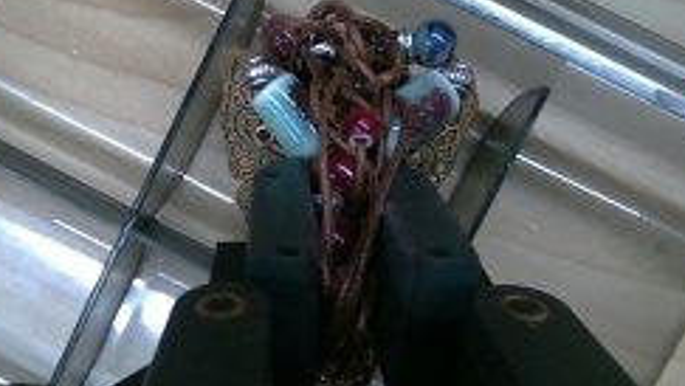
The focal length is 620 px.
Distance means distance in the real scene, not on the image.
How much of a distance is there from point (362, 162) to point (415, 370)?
1.33 inches

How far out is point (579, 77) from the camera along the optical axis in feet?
0.456

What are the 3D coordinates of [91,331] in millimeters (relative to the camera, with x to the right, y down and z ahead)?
(-58, 32, 138)

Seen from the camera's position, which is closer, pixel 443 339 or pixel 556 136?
pixel 443 339

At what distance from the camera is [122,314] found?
0.462 ft

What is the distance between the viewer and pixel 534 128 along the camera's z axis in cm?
14.0

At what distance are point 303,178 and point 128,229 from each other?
0.191 feet

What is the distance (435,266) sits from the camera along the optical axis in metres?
0.076

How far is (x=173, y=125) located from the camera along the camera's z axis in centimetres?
13.1

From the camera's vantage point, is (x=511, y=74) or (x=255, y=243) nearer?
(x=255, y=243)

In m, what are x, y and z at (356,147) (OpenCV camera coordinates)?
(0.002, -0.007, 0.099)

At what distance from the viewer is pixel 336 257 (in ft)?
0.312

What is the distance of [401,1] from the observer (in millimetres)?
137

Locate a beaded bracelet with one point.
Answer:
(348,116)

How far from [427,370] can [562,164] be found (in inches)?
3.06

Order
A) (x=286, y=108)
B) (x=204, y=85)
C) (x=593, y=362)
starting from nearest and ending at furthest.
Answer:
(x=593, y=362)
(x=286, y=108)
(x=204, y=85)

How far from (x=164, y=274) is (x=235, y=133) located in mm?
46

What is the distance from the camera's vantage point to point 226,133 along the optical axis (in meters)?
0.116
